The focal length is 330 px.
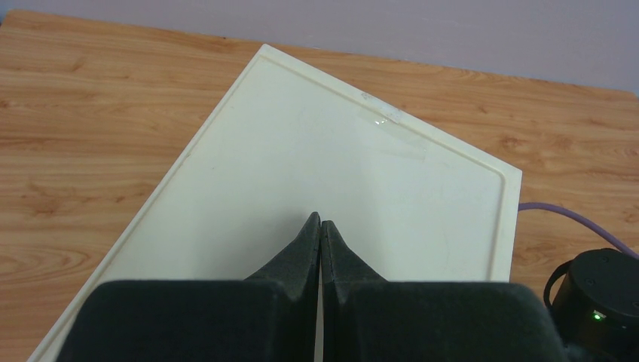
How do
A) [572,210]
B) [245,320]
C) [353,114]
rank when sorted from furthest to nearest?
[572,210]
[353,114]
[245,320]

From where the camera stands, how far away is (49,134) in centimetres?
37.3

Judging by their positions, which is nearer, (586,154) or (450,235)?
(450,235)

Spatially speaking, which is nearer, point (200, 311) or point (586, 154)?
point (200, 311)

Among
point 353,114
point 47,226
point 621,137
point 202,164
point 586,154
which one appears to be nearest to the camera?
point 202,164

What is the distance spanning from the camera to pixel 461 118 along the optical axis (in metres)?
0.533

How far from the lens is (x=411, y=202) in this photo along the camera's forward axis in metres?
0.172

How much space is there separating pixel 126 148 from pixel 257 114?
0.942 ft

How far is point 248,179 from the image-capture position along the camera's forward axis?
16.7cm

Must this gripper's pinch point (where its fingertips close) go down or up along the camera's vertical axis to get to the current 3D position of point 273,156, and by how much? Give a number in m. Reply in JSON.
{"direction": "up", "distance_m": 0.033}

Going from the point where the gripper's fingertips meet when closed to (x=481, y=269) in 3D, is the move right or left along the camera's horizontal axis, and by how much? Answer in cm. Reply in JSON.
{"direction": "right", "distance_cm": 8.0}

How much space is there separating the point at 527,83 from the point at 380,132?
573 millimetres

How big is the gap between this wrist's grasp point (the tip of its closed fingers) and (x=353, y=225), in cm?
2.0

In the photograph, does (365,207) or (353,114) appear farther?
(353,114)

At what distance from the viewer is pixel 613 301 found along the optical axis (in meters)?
0.222

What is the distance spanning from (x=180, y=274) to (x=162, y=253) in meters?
0.013

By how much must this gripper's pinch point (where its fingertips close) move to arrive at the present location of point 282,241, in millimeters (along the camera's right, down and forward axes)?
(-19, 9, 6)

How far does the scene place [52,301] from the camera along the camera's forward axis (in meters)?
0.311

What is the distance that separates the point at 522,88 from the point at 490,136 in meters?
0.154

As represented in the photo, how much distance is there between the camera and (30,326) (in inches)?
11.80

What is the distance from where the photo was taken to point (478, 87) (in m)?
0.573

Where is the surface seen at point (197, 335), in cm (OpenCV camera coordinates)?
(-1.2, 1.4, 3.1)

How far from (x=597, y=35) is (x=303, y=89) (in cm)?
60.9

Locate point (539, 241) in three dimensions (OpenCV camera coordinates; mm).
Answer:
(312, 83, 468)

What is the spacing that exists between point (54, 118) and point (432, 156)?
17.18 inches

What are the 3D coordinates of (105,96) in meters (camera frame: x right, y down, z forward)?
(-0.278, -0.112, 0.408)

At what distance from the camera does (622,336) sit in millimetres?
224
